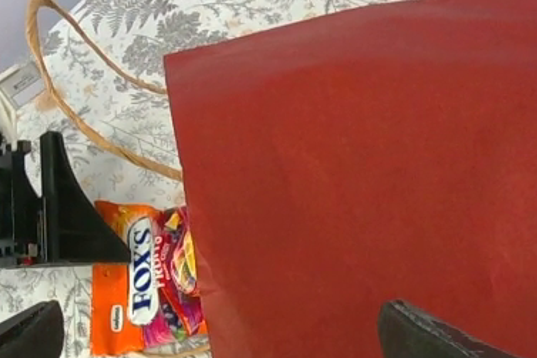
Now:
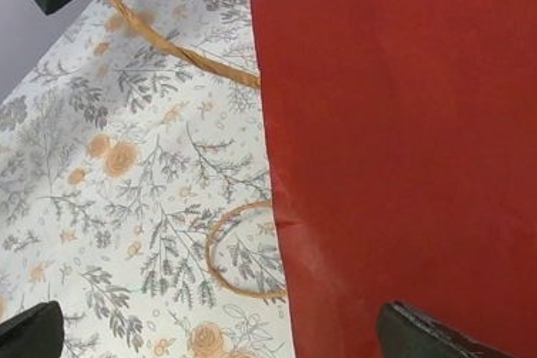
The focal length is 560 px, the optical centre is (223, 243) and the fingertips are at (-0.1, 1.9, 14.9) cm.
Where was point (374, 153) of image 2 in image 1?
[275, 235]
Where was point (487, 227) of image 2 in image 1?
[364, 291]
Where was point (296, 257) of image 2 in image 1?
[218, 318]
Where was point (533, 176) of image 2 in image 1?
[395, 251]
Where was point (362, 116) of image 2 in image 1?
[265, 205]
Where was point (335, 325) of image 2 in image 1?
out of view
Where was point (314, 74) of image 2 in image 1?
[227, 169]
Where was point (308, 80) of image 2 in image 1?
[223, 174]
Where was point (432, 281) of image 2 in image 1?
[324, 335]
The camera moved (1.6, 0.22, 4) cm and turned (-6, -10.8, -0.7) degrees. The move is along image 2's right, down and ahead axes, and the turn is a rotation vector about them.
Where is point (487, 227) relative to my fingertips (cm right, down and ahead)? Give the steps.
Same point in image 1: (364, 291)
Lens distortion: small
Without the rotation = (364, 291) rotated by (6, 10.8, 0.7) degrees = (482, 236)
Disparity in y = 236 − 227 = 9 px, too small to triangulate
Depth ≈ 17.5 cm
Right of the camera ≈ 8.4 cm
Down from the camera ≈ -0.5 cm
Offset = (right, down, depth) − fingertips = (8.4, -0.5, 17.5) − (-0.1, 1.9, 14.9) = (8.5, -2.4, 2.6) cm
Between the fingers? no
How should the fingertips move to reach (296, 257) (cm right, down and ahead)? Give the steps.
Same point in image 1: (218, 318)
Lens distortion: small
Without the rotation = (218, 318) rotated by (6, 10.8, 0.7) degrees = (324, 260)
Disparity in x = 324 − 296 = 28 px
Pixels from centre = 324 − 223 = 101 px
Depth = (focal length × move right − pixels from centre × move ahead) / disparity = (560 × 1.6 − 101 × 4) / 28 = (896 − 404) / 28 = 492 / 28 = 17.6 cm
Right of the camera = (x − centre x) × depth / focal length = (296 − 223) × 17.6 / 560 = 2.3 cm
Down from the camera = (y − centre y) × depth / focal length = (257 − 243) × 17.6 / 560 = 0.4 cm
Offset = (right, down, depth) − fingertips = (2.3, 0.4, 17.6) − (-0.1, 1.9, 14.9) = (2.4, -1.5, 2.7) cm
Between the fingers? no
